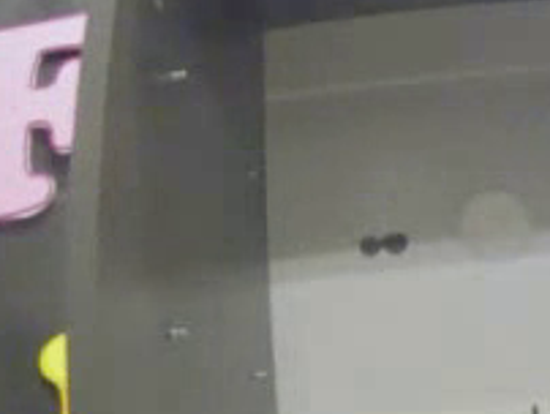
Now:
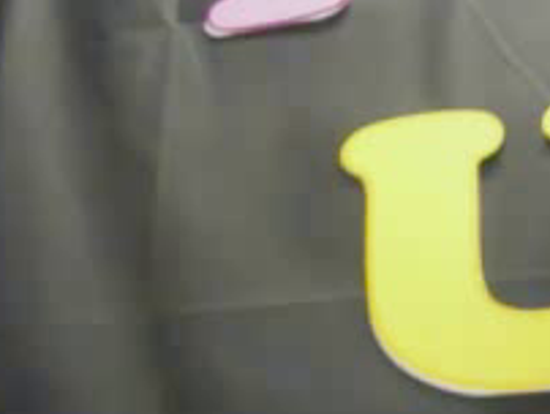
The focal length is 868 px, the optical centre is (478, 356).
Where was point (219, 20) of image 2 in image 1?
out of view
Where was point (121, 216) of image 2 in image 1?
out of view
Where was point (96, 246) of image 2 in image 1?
out of view
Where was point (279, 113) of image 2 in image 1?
out of view
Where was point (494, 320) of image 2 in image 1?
out of view
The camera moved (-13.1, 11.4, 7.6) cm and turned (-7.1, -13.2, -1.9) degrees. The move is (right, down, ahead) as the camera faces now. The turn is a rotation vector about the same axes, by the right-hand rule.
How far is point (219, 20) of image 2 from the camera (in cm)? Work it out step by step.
Match in image 1: out of view, so can't triangulate
Estimated depth ~ 96.5 cm
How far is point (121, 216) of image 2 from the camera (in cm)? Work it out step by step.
Match in image 1: out of view, so can't triangulate
Estimated depth ~ 94.7 cm
